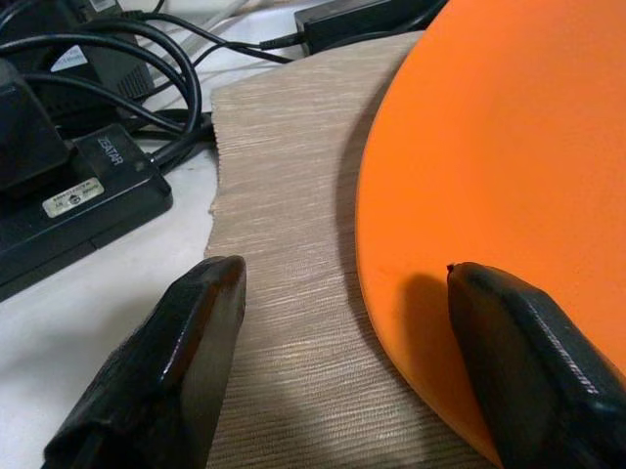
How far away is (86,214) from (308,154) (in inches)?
4.10

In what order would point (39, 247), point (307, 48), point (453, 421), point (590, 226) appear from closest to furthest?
point (453, 421) < point (590, 226) < point (39, 247) < point (307, 48)

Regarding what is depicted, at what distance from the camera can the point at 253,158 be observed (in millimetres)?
194

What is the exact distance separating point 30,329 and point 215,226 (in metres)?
0.09

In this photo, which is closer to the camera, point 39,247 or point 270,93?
point 39,247

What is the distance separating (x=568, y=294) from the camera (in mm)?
100

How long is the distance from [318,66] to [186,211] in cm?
11.3

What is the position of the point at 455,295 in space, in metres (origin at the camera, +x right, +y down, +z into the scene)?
(0.032, 0.013, 0.092)

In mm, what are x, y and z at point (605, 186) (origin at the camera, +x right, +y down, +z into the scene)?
(86, -16, 116)

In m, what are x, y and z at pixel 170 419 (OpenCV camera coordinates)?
(-0.022, 0.027, 0.060)

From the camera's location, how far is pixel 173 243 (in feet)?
0.59

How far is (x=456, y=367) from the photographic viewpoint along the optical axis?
0.09 meters

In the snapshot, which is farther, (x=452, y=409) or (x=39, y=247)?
(x=39, y=247)

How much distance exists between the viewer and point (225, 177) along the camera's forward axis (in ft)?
0.64

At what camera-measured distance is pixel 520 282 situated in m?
0.08

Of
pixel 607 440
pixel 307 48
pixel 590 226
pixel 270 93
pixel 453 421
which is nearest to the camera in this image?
pixel 607 440

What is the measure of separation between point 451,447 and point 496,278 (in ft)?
0.12

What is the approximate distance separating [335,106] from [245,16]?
20.3 centimetres

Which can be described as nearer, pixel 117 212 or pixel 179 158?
pixel 117 212

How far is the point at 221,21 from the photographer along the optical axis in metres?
0.35

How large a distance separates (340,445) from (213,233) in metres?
0.11

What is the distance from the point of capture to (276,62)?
0.32m

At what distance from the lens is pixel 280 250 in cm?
14.0
